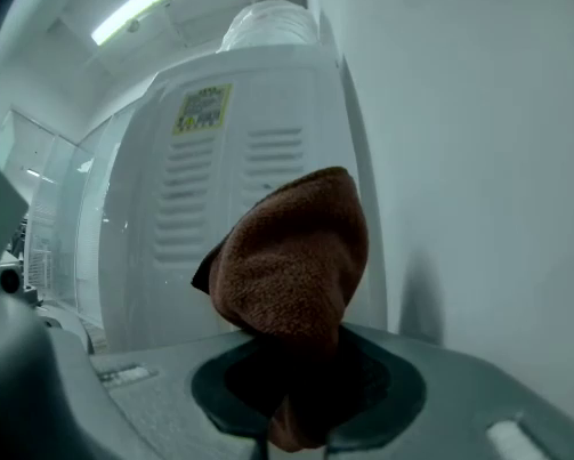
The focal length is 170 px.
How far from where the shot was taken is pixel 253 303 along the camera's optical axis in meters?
0.077

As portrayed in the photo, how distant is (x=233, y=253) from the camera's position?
0.085 metres

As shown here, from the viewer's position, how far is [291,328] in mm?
68

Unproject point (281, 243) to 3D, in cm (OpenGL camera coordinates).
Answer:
(-0.3, -0.7, -8.5)

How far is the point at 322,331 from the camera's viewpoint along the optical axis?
0.069m

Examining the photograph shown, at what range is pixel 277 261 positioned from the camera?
0.262ft

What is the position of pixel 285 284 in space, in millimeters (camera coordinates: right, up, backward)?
(-1, -24, -75)

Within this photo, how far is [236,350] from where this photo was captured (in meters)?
0.065

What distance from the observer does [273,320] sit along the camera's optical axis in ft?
0.233

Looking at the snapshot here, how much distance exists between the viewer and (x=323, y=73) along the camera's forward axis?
158mm

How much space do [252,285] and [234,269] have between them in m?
0.012
